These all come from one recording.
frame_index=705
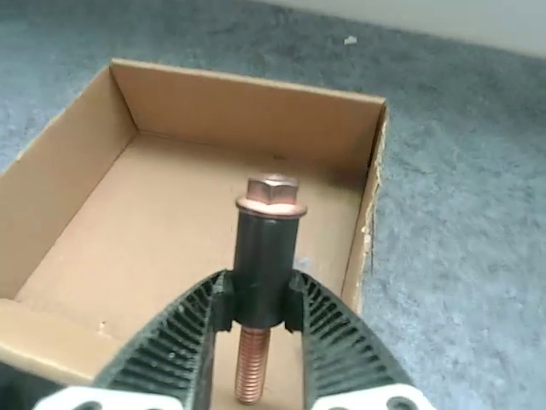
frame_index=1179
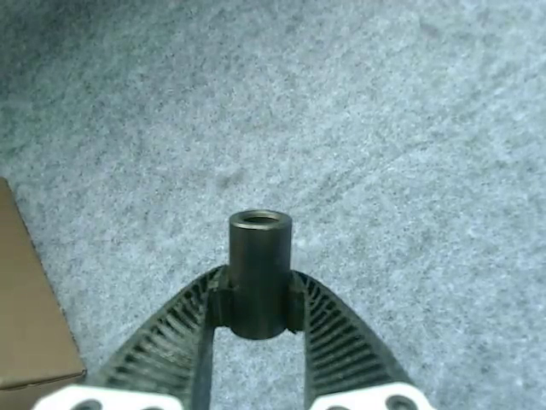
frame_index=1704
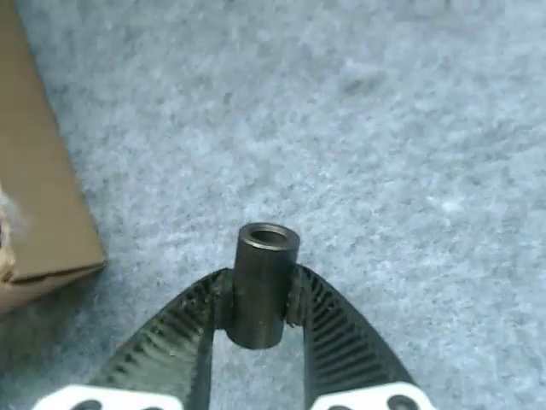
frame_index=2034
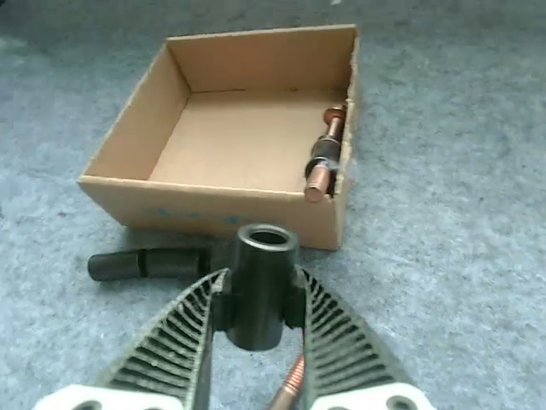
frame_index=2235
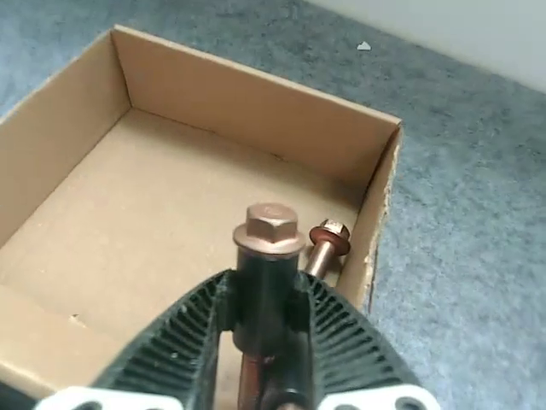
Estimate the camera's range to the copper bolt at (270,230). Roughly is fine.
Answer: about 4 inches
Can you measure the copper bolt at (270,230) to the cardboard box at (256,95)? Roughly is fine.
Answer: about 4 inches
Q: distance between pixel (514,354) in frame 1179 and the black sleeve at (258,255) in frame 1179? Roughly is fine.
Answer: about 4 inches
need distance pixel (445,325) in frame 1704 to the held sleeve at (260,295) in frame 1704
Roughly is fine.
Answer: about 3 inches
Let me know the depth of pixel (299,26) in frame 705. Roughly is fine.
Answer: about 13 inches
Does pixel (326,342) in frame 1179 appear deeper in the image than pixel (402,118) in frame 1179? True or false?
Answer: false
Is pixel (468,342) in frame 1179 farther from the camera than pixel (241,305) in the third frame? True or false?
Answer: true
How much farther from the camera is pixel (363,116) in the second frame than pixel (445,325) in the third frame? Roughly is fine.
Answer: 2 inches
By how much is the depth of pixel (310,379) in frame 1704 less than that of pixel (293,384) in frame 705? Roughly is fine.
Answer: 3 inches
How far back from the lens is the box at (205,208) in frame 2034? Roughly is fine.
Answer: about 8 inches
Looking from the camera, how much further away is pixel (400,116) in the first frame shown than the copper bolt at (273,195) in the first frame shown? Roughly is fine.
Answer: about 6 inches
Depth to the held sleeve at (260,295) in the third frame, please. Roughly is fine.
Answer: about 4 inches
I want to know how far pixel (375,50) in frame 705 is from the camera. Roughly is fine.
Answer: about 12 inches
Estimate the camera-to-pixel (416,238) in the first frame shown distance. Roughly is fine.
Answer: about 8 inches
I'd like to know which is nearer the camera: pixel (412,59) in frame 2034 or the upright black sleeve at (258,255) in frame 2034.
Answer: the upright black sleeve at (258,255) in frame 2034
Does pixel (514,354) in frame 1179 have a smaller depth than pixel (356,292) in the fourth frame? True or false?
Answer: true
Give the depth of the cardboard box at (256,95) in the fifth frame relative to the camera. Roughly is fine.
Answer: about 7 inches
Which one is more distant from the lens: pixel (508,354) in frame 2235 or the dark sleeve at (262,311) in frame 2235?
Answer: pixel (508,354) in frame 2235
